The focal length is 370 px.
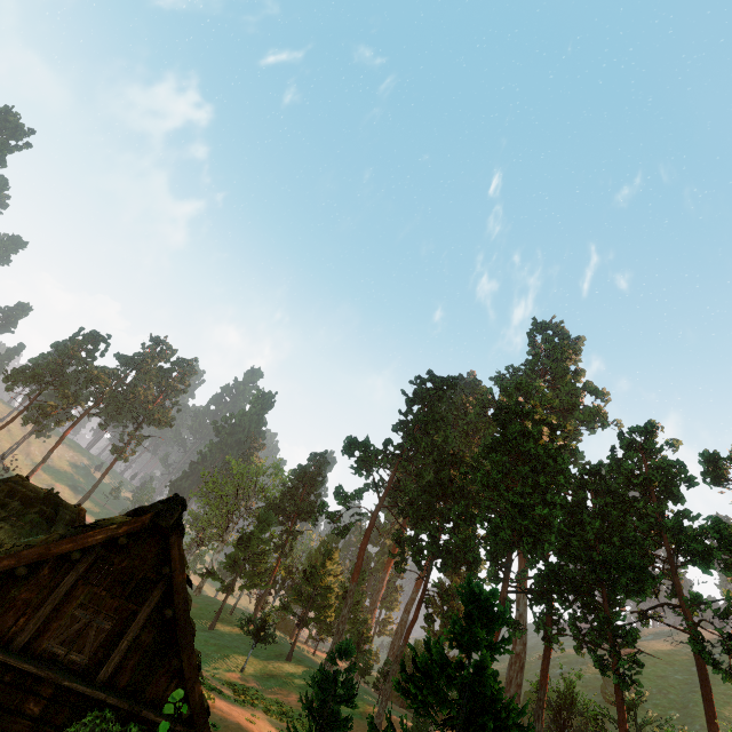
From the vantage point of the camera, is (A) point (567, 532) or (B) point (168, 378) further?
(B) point (168, 378)

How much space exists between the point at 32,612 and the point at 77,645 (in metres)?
1.36

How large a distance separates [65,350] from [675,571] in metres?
87.9

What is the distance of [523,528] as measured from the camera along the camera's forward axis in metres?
29.0

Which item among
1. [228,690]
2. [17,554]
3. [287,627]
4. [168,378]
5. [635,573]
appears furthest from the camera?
[168,378]

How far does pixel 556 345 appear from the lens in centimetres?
5922

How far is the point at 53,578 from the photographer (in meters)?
9.28

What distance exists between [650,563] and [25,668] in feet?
121

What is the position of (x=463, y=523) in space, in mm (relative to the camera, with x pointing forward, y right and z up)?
(30688, 8199, -13186)

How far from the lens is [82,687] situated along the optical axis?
8.60 meters

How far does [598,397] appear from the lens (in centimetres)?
5309

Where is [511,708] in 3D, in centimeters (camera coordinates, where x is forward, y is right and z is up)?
(941, 375, -881)

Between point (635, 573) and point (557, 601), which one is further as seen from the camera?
point (557, 601)

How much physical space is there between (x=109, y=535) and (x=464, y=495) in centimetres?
3123

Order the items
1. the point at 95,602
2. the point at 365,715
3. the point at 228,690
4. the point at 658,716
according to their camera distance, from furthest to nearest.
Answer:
1. the point at 658,716
2. the point at 365,715
3. the point at 228,690
4. the point at 95,602

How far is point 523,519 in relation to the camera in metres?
27.0

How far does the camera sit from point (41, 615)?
29.1 ft

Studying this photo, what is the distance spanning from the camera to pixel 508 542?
28938 millimetres

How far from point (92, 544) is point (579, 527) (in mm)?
30303

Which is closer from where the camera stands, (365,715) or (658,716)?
(365,715)

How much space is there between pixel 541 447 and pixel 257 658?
34358 millimetres

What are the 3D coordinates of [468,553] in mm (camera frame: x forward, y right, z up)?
(28656, 8015, -14642)

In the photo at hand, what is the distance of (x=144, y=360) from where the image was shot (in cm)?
7019
